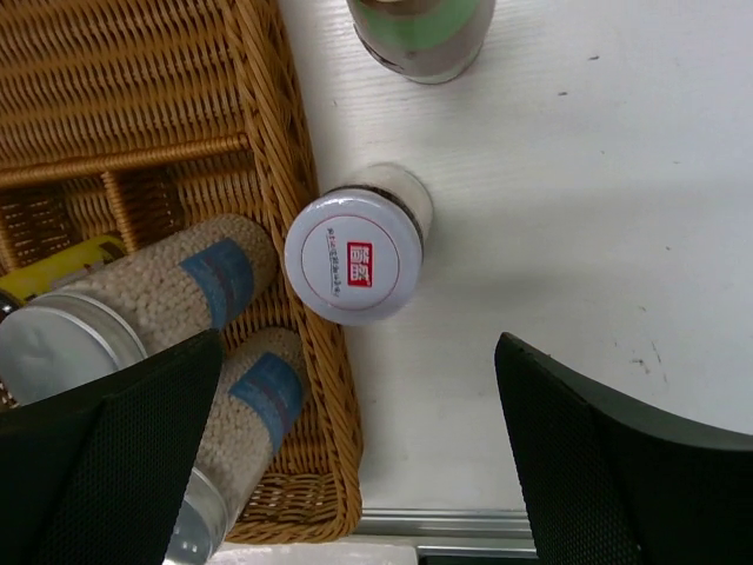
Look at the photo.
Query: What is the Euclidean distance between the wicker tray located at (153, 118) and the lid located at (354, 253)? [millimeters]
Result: It's about 180 millimeters.
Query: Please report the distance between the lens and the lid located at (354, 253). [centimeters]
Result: Depth: 20.3 centimeters.
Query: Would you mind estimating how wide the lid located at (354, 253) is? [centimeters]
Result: Approximately 6.0 centimeters.
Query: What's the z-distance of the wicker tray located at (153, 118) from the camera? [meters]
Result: Roughly 0.287 meters.
